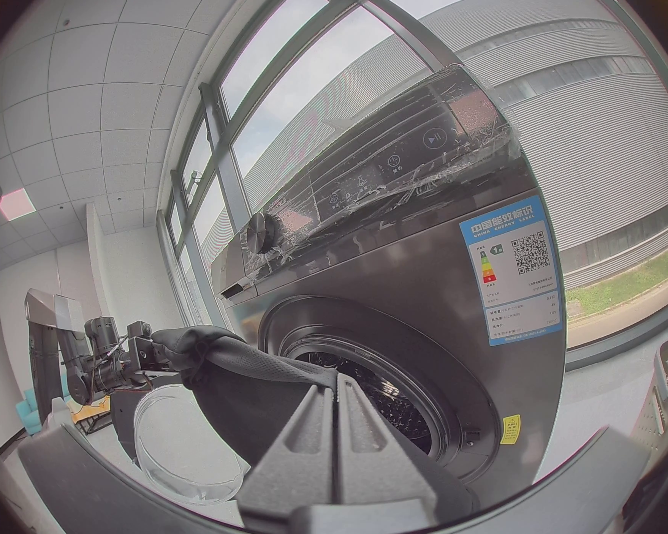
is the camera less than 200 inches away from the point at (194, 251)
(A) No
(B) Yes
(B)

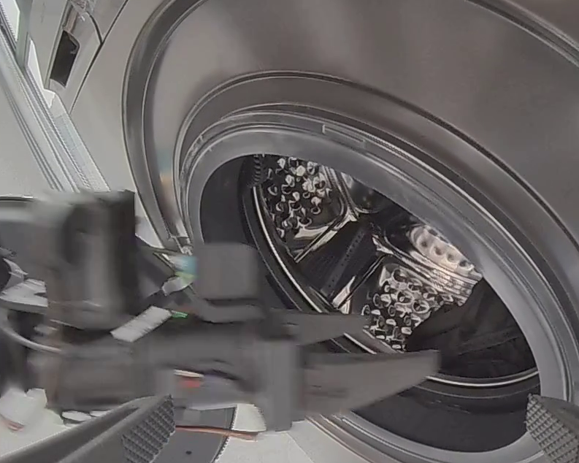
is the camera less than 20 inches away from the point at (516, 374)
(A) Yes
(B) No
(A)

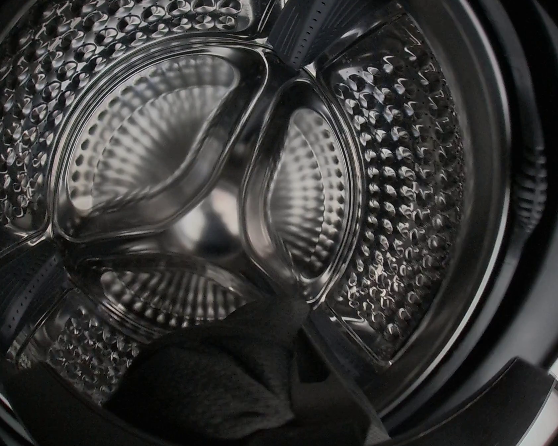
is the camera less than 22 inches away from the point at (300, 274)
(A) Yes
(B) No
(A)

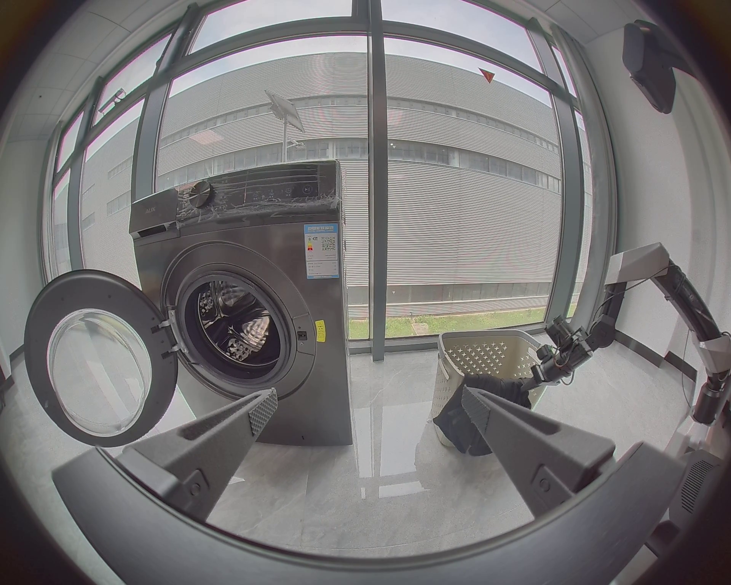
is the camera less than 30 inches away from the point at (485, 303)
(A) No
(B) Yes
(A)

